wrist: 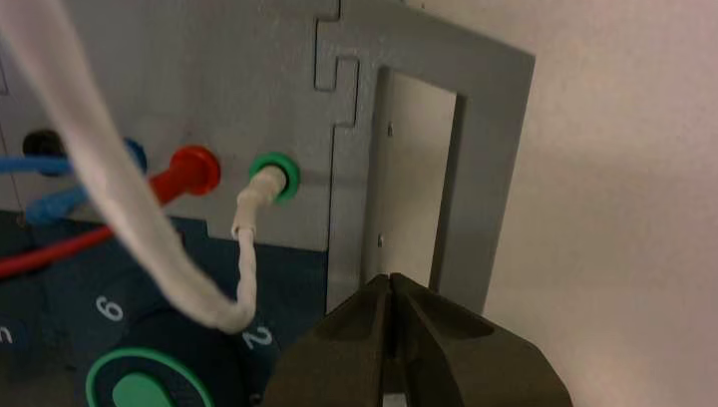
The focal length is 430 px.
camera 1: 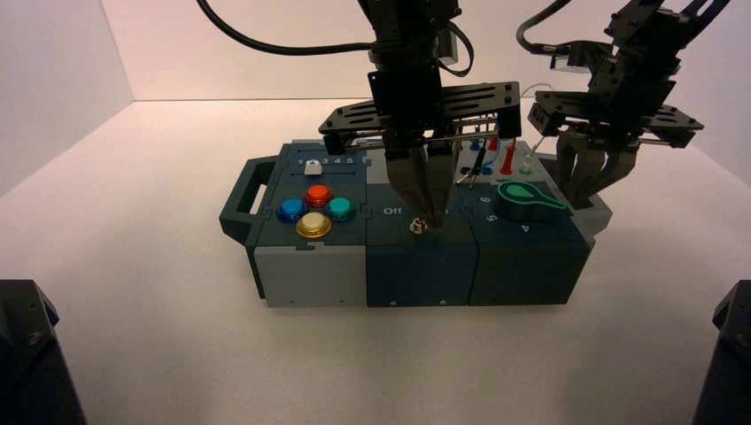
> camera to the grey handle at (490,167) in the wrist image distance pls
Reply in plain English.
Measured from the camera, the grey handle at (490,167) in the wrist image is 0.110 metres away.
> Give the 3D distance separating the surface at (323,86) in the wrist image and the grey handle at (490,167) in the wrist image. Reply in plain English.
The direct distance between the surface at (323,86) in the wrist image and the grey handle at (490,167) in the wrist image works out to 0.048 metres.
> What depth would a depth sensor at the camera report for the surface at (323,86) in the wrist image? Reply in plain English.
The distance from the camera to the surface at (323,86) in the wrist image is 0.109 metres.
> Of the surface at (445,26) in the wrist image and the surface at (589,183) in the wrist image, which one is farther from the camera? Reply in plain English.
Comparing the surface at (445,26) in the wrist image and the surface at (589,183) in the wrist image, the more distant object is the surface at (589,183) in the wrist image.
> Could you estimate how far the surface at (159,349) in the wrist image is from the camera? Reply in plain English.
From the lens, the surface at (159,349) in the wrist image is about 0.123 metres away.
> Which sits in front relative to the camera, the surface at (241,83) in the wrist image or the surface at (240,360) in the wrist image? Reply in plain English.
Weighing the surface at (241,83) in the wrist image against the surface at (240,360) in the wrist image for camera distance, the nearer is the surface at (241,83) in the wrist image.
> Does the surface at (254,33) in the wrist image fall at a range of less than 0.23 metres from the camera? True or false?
True
